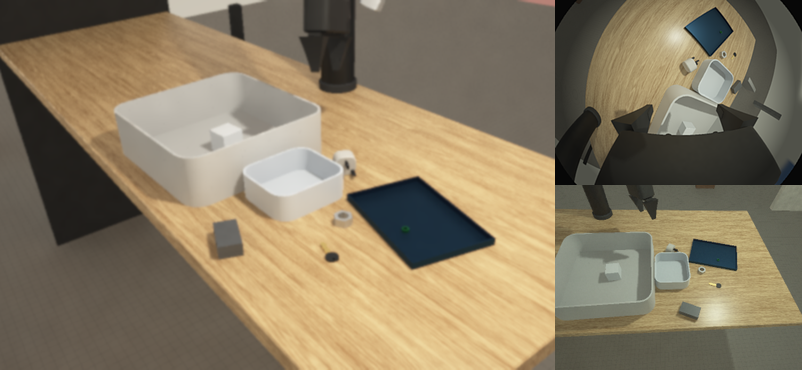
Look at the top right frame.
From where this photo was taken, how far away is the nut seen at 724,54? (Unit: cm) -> Close to 27.5cm.
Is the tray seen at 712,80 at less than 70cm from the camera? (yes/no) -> yes
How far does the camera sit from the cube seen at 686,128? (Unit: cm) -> Looks like 28.2cm.
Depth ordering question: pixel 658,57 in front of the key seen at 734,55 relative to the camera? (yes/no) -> yes
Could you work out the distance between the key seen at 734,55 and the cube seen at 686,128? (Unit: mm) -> Somewhere around 357mm.
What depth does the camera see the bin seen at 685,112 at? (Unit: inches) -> Maybe 12.2in.
